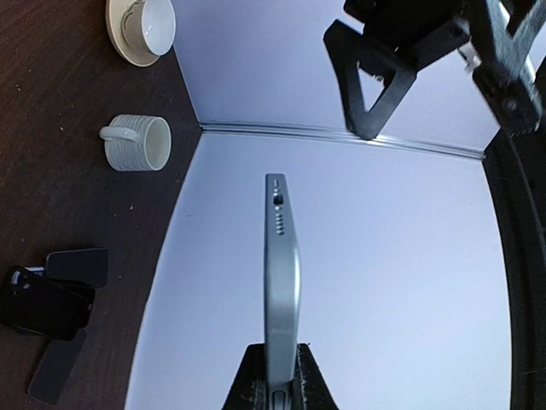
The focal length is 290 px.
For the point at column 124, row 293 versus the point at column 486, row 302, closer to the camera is the point at column 124, row 293.
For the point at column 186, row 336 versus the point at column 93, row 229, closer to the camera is the point at column 93, row 229.
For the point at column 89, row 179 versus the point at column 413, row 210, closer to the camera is the point at column 89, row 179.
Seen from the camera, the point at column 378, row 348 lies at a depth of 58 cm.
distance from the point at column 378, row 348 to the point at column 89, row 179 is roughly 67 cm
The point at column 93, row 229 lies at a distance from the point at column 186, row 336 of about 33 cm.
